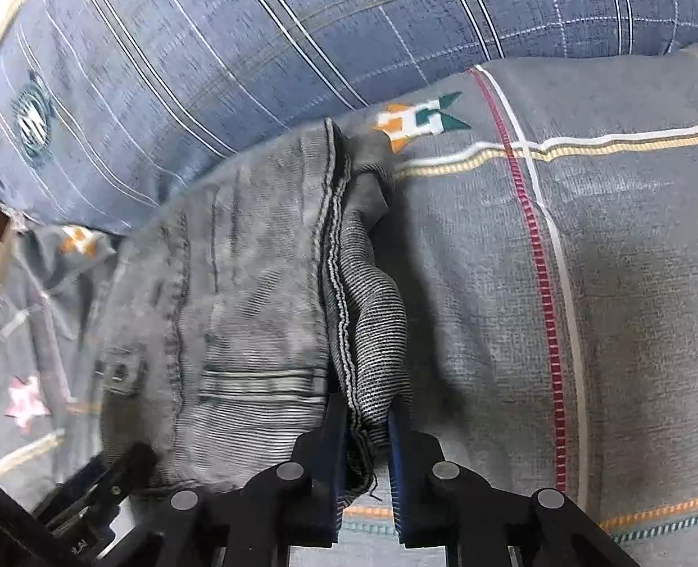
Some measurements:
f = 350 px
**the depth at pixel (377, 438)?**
It's roughly 106 mm from the lens.

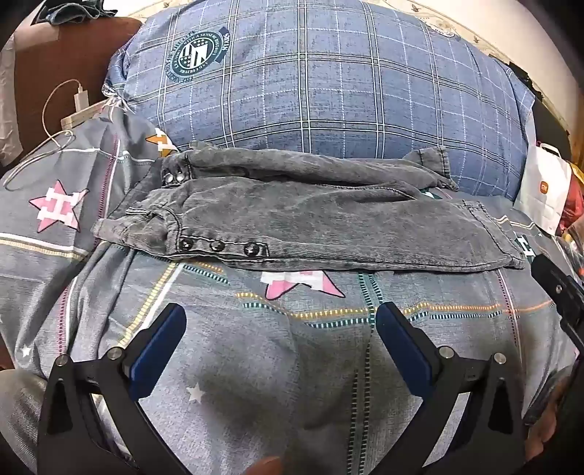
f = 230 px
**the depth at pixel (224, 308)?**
It's roughly 171 mm from the lens.

